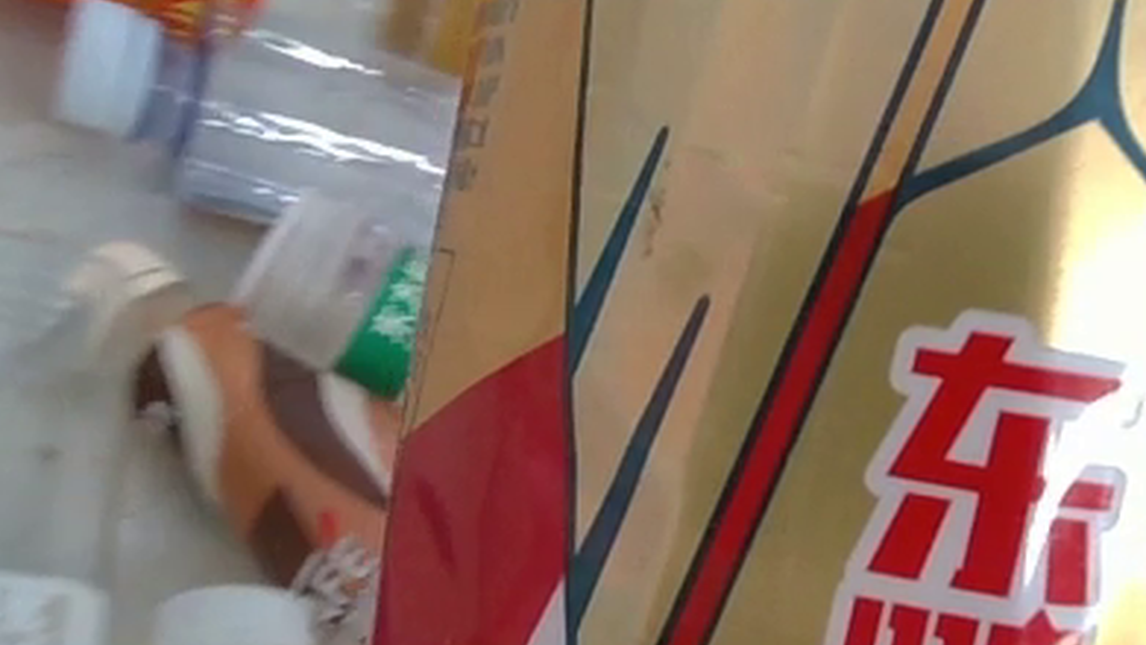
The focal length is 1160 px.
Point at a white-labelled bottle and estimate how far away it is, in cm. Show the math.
Pixel: (268, 118)
Endpoints: (236, 217), (268, 29)
Size in the image = √((268 - 236)² + (217 - 29)²) = 191 px
True size ≈ 5.0 cm
Distance = focal length × true size / size in the image = 1160 × 5.0 / 191 = 30.4 cm
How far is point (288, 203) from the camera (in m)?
0.311
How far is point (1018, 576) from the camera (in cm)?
6.6
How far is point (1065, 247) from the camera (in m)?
0.066
